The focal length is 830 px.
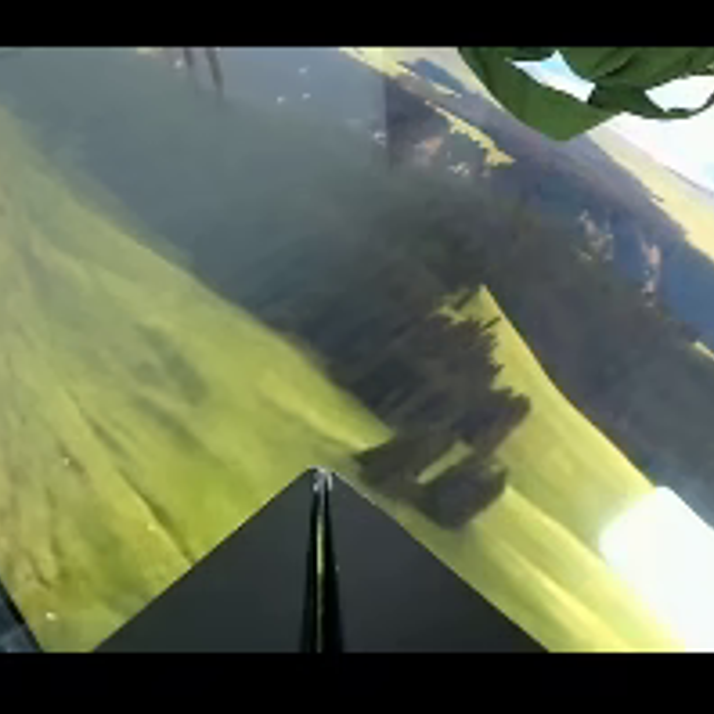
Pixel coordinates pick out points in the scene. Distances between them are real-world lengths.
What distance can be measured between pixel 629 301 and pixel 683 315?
0.110ft

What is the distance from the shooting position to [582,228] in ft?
1.804

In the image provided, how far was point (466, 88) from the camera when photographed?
1.999 ft

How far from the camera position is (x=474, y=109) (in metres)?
0.600

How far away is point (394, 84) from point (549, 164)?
0.414ft

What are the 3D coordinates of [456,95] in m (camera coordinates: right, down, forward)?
(0.071, -0.187, 0.607)

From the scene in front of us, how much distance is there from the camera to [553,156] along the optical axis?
1.914 feet

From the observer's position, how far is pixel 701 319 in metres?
0.521

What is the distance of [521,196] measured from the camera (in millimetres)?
567

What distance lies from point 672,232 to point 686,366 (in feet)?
0.333

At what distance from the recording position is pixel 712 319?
521 millimetres

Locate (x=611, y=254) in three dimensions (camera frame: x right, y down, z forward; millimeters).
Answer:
(162, -65, 542)

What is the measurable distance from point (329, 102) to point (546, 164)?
0.158 meters

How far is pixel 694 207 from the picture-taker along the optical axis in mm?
564

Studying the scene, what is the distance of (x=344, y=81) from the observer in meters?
0.614

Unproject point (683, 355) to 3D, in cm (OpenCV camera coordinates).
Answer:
(19.4, -0.1, 50.4)
